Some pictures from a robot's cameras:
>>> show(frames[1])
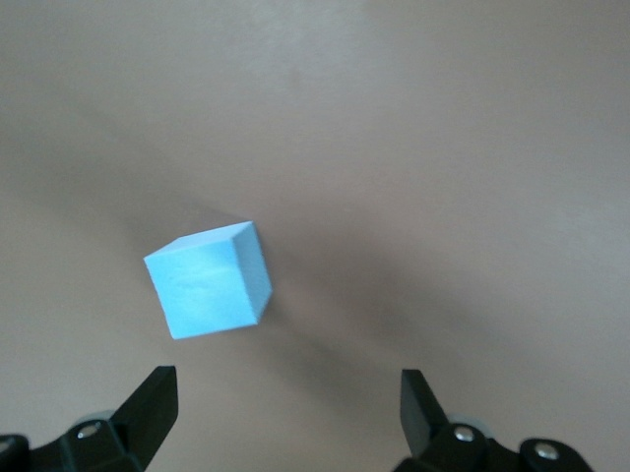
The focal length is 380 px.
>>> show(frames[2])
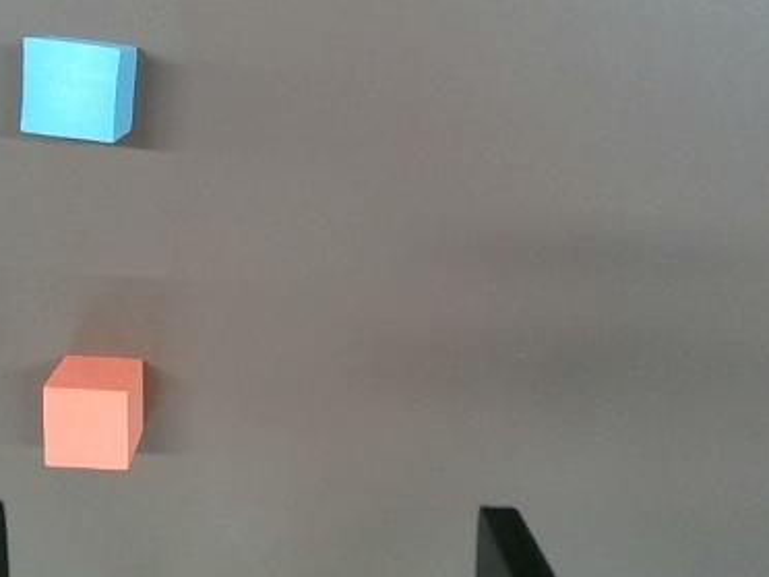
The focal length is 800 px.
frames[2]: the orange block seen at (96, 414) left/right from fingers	Left by 13.3 cm
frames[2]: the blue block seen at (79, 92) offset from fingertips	Left by 12.8 cm, then up by 10.8 cm, then forward by 36.1 cm
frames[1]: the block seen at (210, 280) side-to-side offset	Left by 5.7 cm
